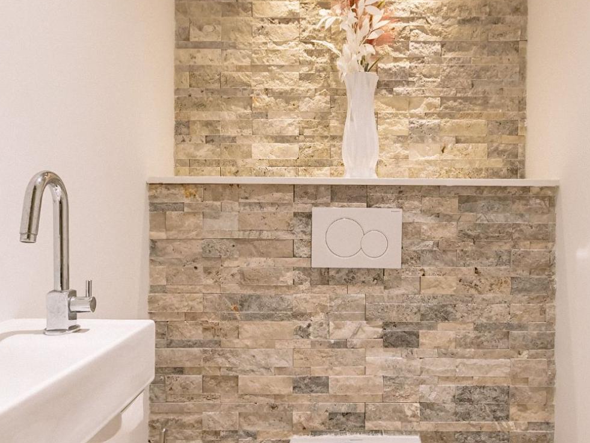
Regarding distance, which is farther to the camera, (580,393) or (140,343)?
(580,393)

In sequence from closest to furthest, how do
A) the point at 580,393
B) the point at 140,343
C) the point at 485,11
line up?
the point at 140,343 → the point at 580,393 → the point at 485,11

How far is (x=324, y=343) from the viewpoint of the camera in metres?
1.75

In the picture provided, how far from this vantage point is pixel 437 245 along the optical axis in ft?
5.63

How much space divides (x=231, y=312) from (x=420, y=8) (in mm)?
1146

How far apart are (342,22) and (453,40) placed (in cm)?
41

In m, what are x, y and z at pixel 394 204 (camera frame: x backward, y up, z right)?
(-1.71, 0.05, 0.28)

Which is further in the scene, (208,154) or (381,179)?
(208,154)

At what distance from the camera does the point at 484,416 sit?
1731mm

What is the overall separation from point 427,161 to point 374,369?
0.71 m

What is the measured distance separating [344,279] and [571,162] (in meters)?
0.70

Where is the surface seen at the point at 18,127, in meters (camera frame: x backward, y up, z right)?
(-1.07, 0.16, -0.46)

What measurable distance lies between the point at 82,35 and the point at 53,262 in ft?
1.71

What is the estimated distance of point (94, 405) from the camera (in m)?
0.81

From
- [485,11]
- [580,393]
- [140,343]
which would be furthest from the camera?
[485,11]

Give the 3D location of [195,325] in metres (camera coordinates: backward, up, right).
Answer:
(-1.78, -0.30, -0.28)

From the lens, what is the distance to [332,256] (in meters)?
1.72

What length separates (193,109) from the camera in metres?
2.04

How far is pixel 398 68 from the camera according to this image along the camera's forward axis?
199 centimetres

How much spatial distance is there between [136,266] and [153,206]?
0.19 meters

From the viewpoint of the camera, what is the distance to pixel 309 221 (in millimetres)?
1734

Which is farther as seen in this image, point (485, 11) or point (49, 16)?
point (485, 11)

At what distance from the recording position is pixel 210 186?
1754mm
